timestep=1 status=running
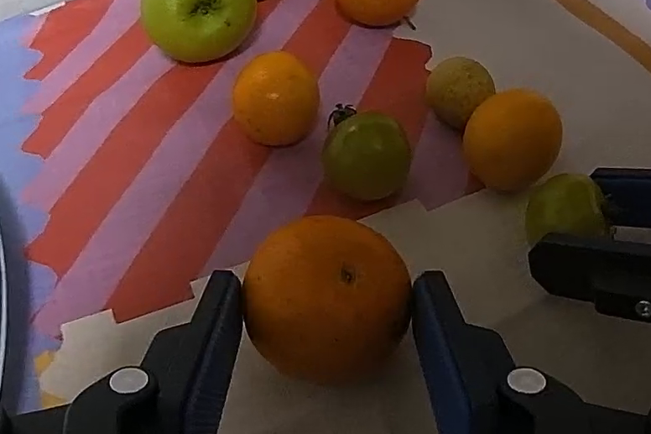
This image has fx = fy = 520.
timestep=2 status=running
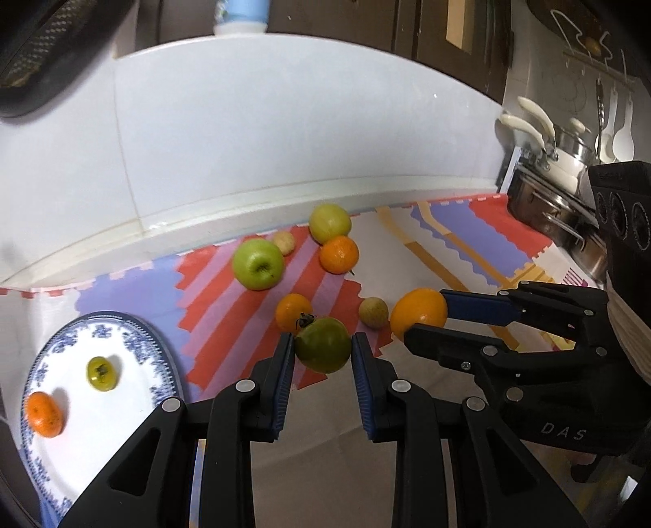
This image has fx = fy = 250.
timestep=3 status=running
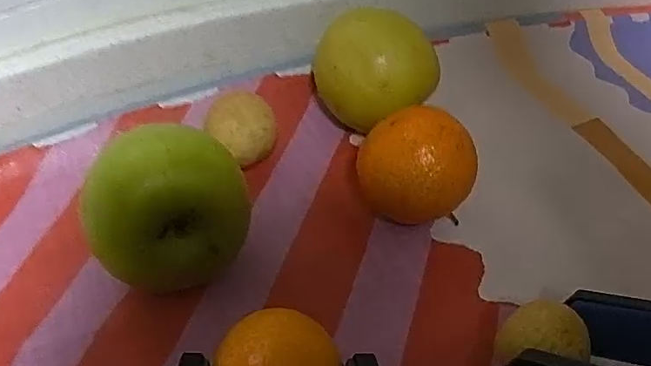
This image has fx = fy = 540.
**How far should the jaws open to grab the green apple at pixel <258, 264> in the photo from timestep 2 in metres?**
Roughly 0.049 m.

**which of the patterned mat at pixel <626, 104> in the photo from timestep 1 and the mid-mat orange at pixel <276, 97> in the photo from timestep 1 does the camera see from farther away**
The patterned mat is the more distant one.

